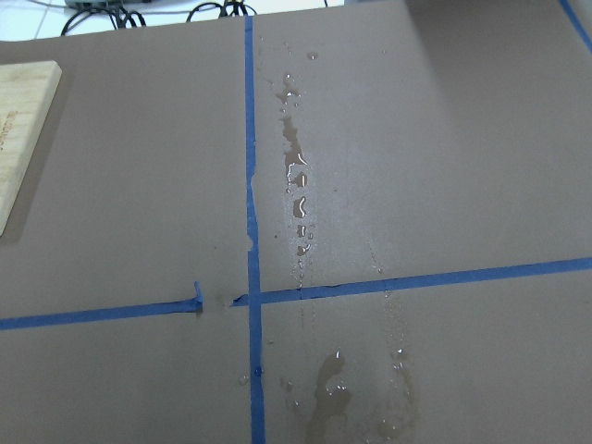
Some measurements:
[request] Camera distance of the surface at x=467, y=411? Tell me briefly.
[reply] Relative to the camera, the surface at x=467, y=411 sits at a depth of 30 centimetres.
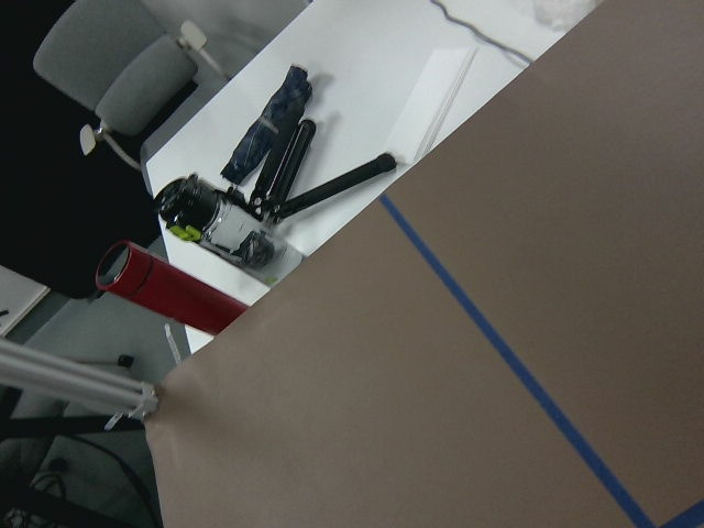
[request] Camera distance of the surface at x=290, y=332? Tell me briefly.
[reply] Relative to the camera, the surface at x=290, y=332 sits at a depth of 57 centimetres.
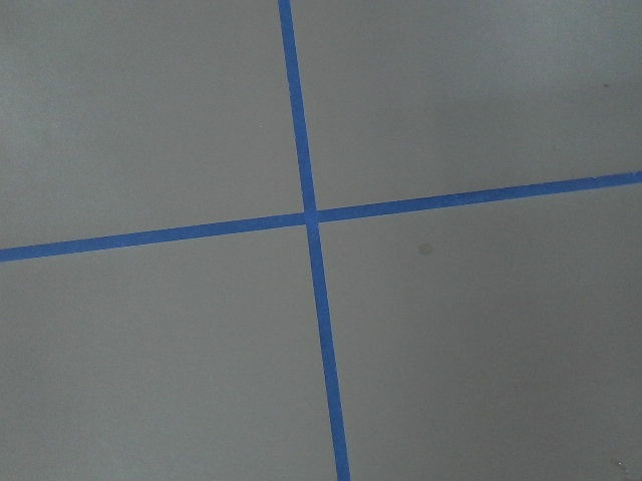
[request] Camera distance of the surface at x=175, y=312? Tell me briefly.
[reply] Relative to the camera, the surface at x=175, y=312 sits at a depth of 37 centimetres.
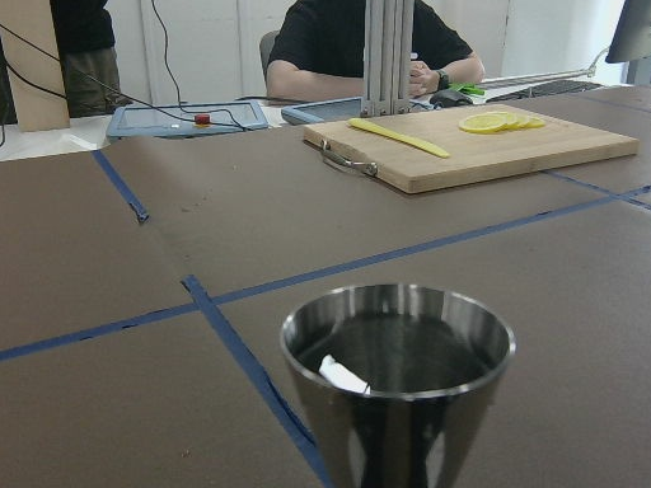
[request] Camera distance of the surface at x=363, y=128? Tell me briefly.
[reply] Relative to the camera, the surface at x=363, y=128 sits at a depth of 71 centimetres.
